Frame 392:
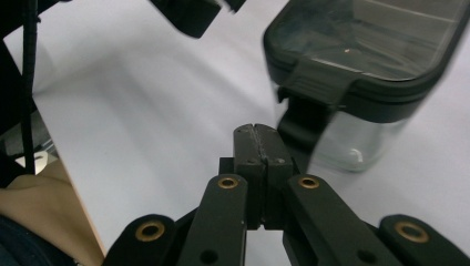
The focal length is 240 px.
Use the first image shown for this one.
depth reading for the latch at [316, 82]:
10.1 centimetres.
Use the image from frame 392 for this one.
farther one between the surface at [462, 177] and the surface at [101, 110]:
The surface at [101, 110].
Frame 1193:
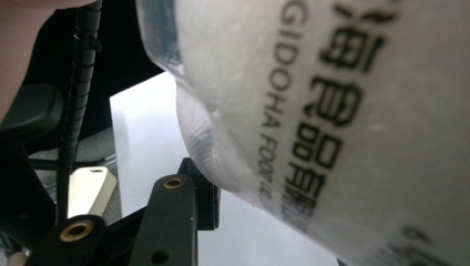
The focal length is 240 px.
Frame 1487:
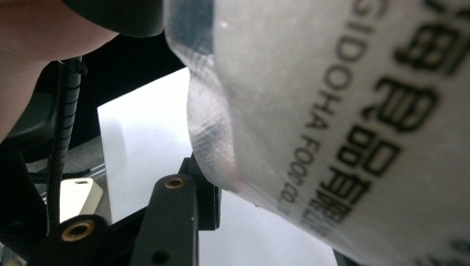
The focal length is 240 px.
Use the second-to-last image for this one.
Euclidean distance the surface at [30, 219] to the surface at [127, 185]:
12.9 centimetres.
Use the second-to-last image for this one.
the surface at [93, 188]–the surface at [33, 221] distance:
89.8 centimetres.
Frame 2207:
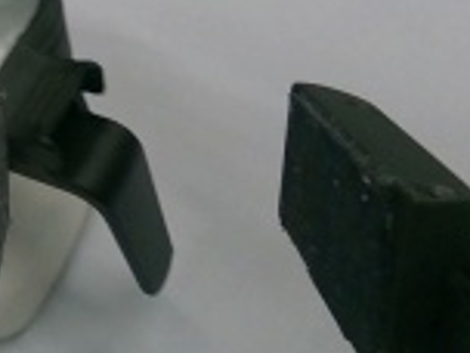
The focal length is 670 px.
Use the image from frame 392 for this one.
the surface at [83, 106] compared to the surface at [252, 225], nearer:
The surface at [252, 225].
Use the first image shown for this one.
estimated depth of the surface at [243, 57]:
23.2 centimetres.
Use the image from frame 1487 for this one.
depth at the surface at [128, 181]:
27.7 centimetres.
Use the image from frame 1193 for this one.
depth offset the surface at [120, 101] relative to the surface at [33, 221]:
8.6 centimetres.
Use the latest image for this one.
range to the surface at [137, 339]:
19.7 centimetres.
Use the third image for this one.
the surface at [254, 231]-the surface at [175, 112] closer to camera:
The surface at [254, 231].
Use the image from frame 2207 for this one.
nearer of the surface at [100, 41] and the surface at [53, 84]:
The surface at [53, 84].
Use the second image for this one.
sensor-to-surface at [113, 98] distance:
37.2 centimetres.
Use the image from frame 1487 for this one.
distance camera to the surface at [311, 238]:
19.2 centimetres.
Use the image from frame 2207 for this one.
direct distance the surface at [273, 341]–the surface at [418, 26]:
13.4 centimetres.
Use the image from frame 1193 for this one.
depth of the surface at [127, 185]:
25.5 centimetres.
